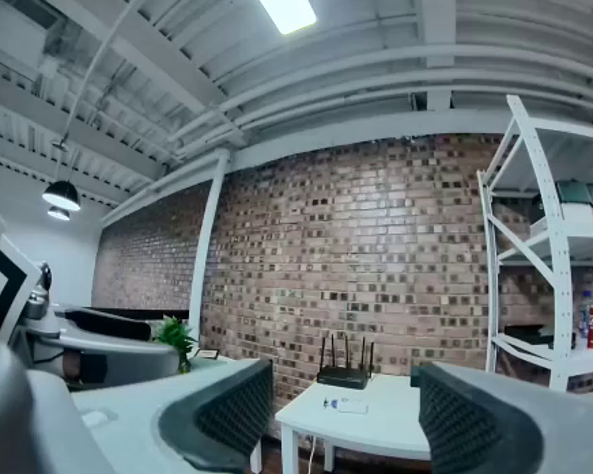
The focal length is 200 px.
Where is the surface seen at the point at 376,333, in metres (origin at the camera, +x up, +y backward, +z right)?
(-0.552, -1.026, 0.439)

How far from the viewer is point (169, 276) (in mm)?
2245

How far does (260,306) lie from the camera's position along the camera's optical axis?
58.36 inches

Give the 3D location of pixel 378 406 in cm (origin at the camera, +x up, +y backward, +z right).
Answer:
(-67.6, -60.8, 29.8)

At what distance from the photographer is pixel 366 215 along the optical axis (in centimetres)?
126.8

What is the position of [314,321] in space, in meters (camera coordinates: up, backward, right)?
(-0.535, -1.236, 0.104)

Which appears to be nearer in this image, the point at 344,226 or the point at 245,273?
the point at 344,226

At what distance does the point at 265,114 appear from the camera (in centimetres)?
161.7

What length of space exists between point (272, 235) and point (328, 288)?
615mm

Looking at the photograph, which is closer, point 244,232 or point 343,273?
point 343,273

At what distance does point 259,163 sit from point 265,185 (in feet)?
0.956

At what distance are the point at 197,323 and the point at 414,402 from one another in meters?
1.654

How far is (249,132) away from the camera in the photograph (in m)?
2.136

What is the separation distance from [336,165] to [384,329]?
1195mm

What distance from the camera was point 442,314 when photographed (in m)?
0.870

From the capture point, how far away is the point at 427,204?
1.084 m

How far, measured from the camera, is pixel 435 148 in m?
1.150

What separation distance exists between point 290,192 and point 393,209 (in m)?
0.815

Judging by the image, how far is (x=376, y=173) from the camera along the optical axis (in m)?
1.319

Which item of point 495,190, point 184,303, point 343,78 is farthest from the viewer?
point 184,303

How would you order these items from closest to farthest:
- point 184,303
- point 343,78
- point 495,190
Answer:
point 495,190 → point 343,78 → point 184,303

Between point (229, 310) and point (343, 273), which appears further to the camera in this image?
point (229, 310)

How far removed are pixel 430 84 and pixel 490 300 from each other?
1.410 metres
